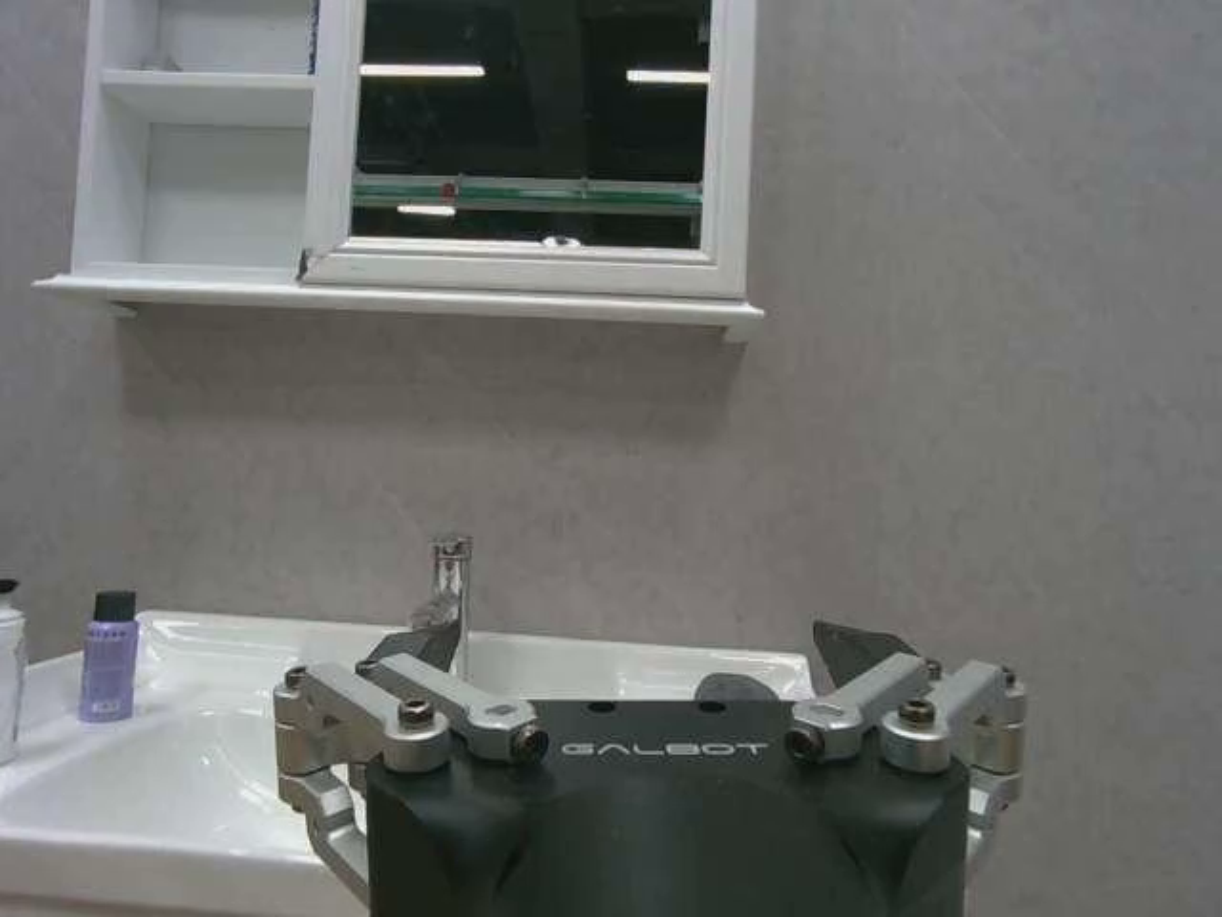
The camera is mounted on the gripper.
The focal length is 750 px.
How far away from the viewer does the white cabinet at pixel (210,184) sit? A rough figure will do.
About 92 cm
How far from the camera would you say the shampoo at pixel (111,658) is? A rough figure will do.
About 71 cm
